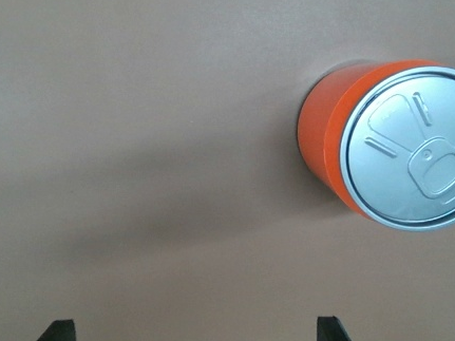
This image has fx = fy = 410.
Robot, how far forward along the gripper's axis is the grey lid from your fingertips?
A) 16.0 inches B) 3.3 inches C) 9.5 inches D) 5.6 inches

C)

Up or down in my own frame, to aim at the grey lid?
A) down B) up

B)

Which way should the end effector shift to line up with the grey lid, left or right?
A) right B) left

A)

